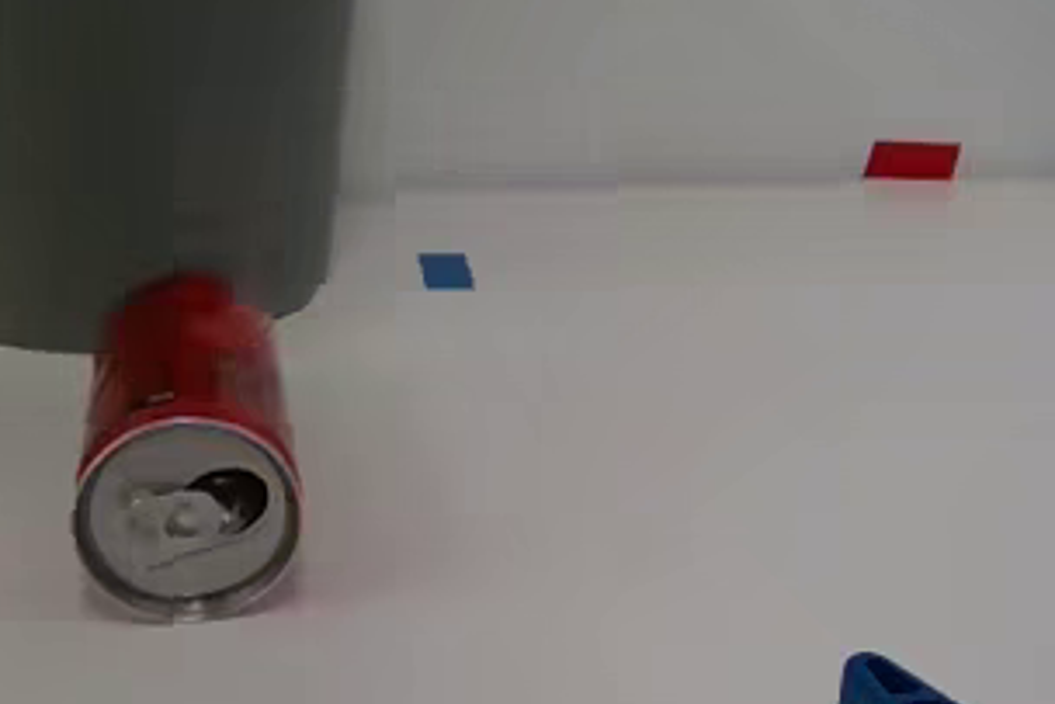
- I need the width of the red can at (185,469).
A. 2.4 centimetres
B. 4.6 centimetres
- B
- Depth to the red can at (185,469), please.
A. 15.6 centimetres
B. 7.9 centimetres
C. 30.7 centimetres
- C
